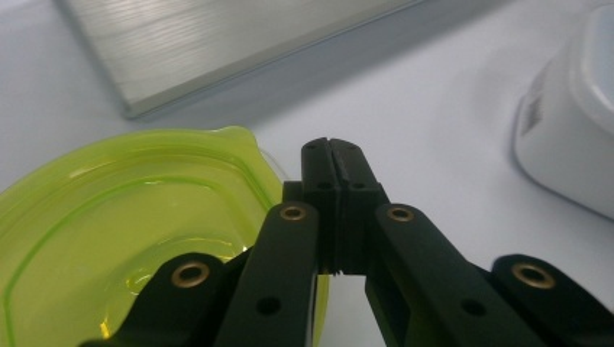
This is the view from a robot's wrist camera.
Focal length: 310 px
Prompt: closer to camera: the surface at <397, 90> or the surface at <264, 239>?
[1] the surface at <397, 90>
[2] the surface at <264, 239>
Response: [2] the surface at <264, 239>

Prompt: The surface at <193, 258> further away than the surface at <416, 133>?
[1] No
[2] Yes
Response: [1] No

Prompt: For the log: distance between the surface at <64, 26> and the surface at <416, 133>?
[1] 55 cm
[2] 18 cm
[3] 26 cm
[4] 38 cm
Response: [3] 26 cm

Prompt: The surface at <433, 155> — depth?
[1] 20 cm
[2] 11 cm
Response: [1] 20 cm

